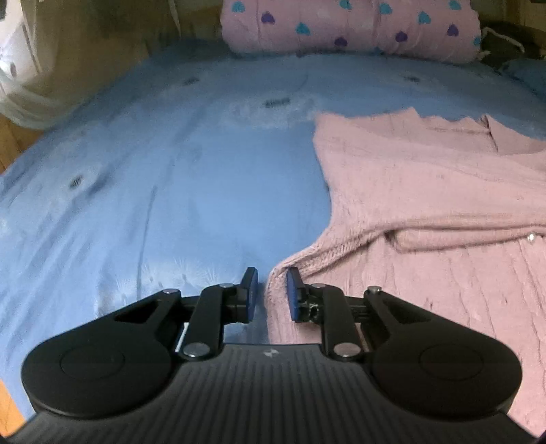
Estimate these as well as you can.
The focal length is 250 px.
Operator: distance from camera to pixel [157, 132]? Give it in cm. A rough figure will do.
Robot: 42 cm
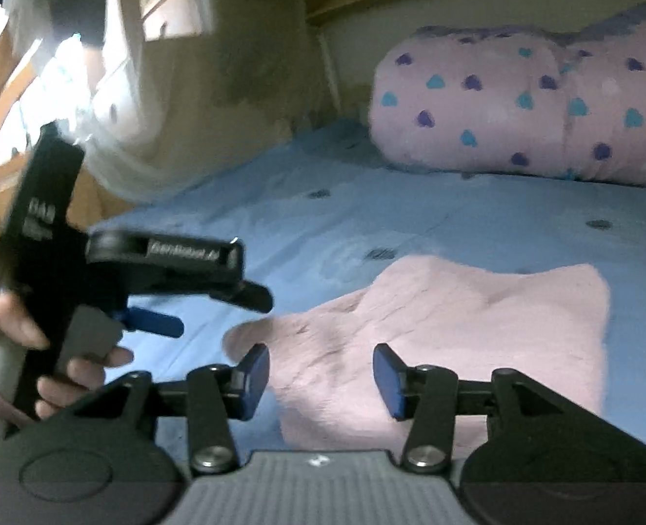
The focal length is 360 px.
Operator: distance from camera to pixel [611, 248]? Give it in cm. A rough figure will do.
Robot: 38 cm
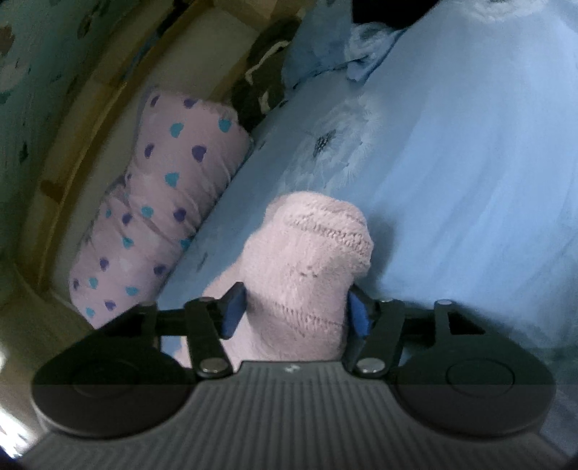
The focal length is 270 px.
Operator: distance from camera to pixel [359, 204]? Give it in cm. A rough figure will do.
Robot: 20 cm
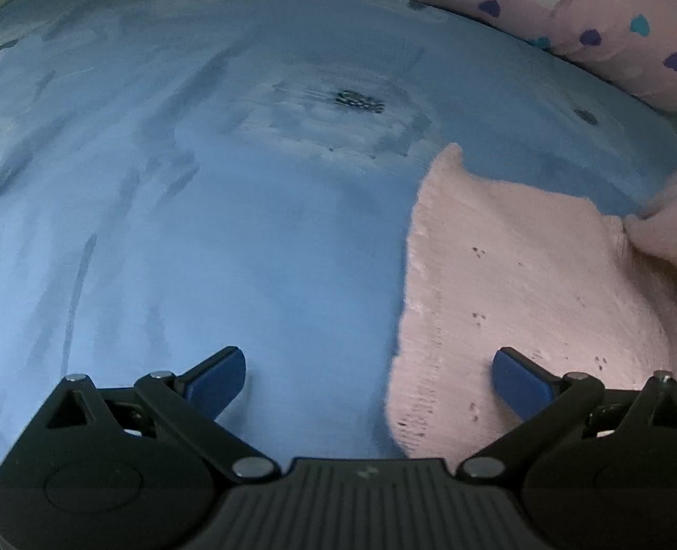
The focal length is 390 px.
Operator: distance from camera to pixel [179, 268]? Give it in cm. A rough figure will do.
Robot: 21 cm
